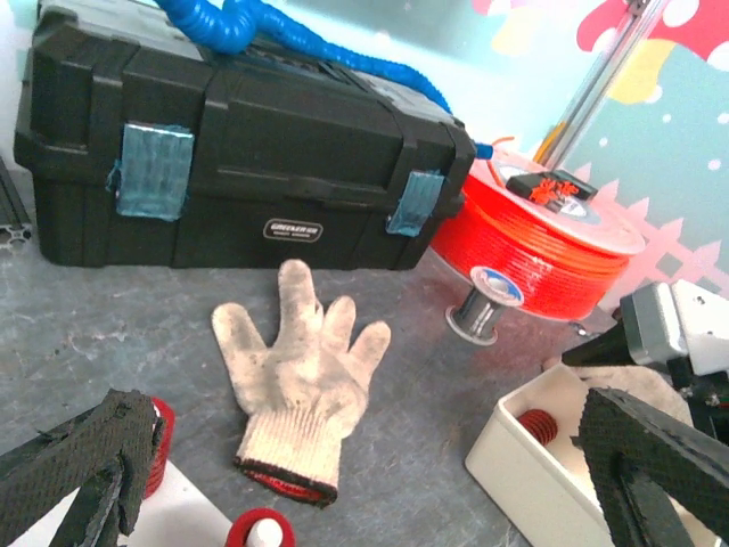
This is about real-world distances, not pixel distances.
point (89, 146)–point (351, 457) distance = 11.3 inches
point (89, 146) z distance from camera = 12.0 inches
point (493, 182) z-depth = 21.6 inches
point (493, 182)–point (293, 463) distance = 16.1 inches
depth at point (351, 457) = 12.7 inches
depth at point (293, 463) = 11.2 inches
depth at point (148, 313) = 14.4 inches
